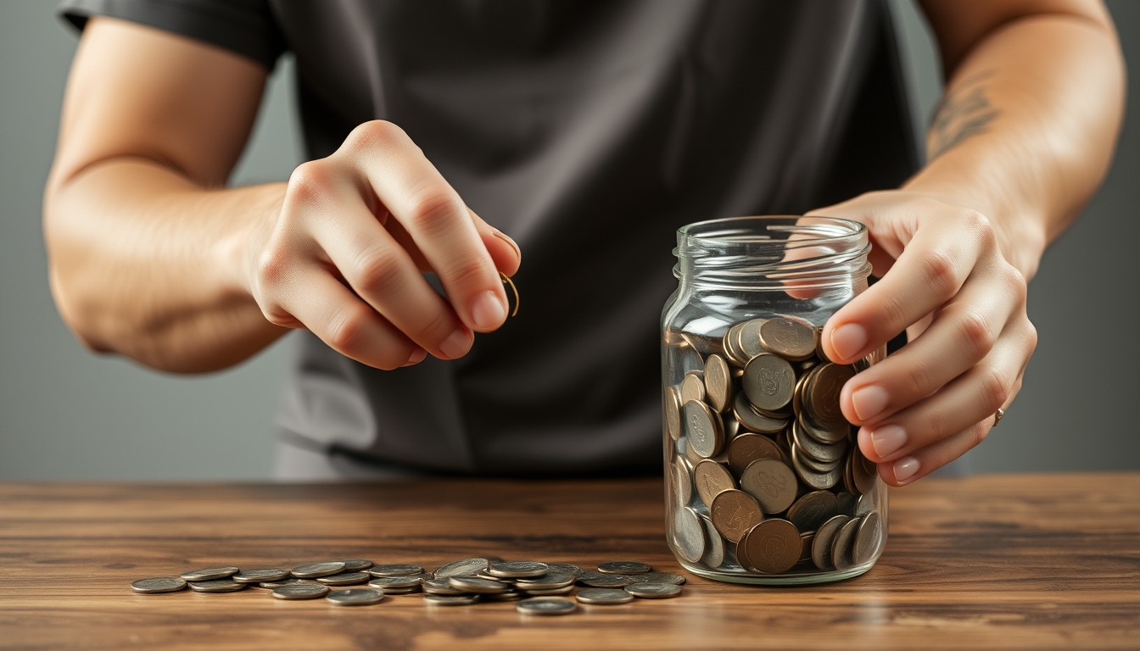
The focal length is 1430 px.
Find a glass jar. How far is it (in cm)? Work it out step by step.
Pixel: (764, 403)
Opposite edges: (754, 219), (774, 581)
Size in the image = √((774 - 754)² + (581 - 219)²) = 363 px
Actual size ≈ 14.3 cm
Depth = focal length × actual size / size in the image = 1430 × 14.3 / 363 = 56.3 cm
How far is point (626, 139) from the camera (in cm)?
81.8
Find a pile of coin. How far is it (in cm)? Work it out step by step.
Pixel: (441, 585)
Opposite edges: (131, 585), (678, 585)
Size in the image = 678 - 131 = 547 px
Actual size ≈ 22.1 cm
Depth = focal length × actual size / size in the image = 1430 × 22.1 / 547 = 57.8 cm
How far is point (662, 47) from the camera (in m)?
0.817
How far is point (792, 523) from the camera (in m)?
0.550
